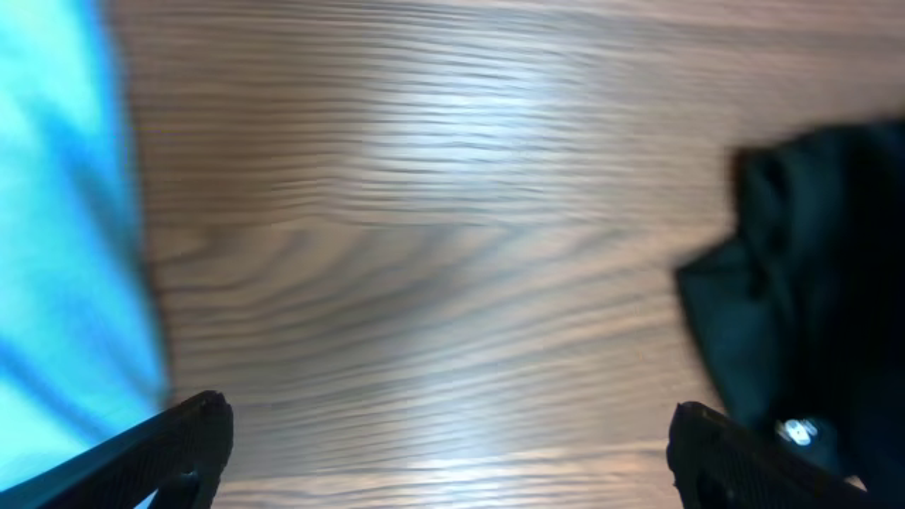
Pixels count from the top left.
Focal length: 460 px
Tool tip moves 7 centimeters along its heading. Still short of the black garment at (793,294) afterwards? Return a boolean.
true

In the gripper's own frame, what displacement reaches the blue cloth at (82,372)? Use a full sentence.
Using the gripper's own axes, the move from the fingertips to the blue cloth at (82,372) is 14.6 centimeters left, 4.8 centimeters down and 7.0 centimeters forward.

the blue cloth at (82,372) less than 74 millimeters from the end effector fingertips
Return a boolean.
false

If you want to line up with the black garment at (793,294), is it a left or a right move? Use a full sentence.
The lateral correction needed for the black garment at (793,294) is to the right.

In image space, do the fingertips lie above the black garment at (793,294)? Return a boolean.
False.

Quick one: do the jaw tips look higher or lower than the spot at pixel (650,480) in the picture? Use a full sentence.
In the picture, the jaw tips appear higher than the spot at pixel (650,480).

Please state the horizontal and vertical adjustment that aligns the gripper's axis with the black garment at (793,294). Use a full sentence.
To line the gripper up with the black garment at (793,294) in its own frame, it should move 16.6 centimeters right and 4.2 centimeters down.

